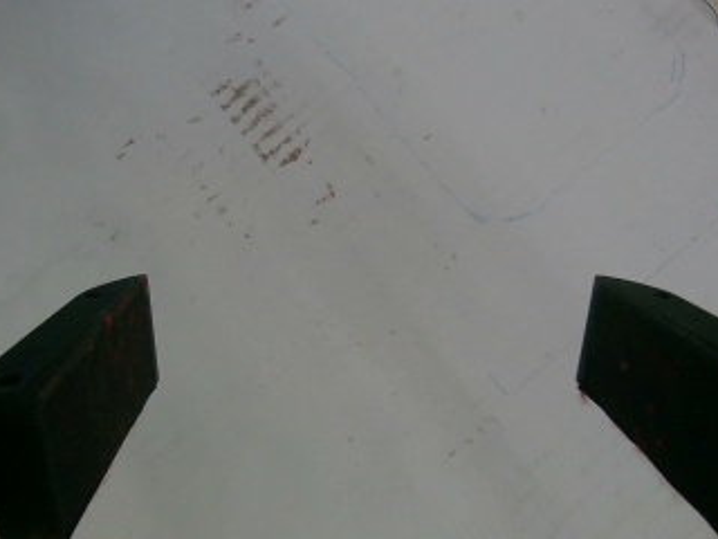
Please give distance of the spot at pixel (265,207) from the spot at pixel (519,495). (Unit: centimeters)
approximately 19.6cm
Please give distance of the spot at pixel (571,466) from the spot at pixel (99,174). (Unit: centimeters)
approximately 29.6cm
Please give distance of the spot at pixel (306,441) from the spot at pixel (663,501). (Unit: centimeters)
approximately 17.7cm
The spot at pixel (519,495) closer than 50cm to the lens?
yep
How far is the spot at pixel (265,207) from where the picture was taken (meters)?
approximately 0.267m
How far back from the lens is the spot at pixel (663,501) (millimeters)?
approximately 250mm
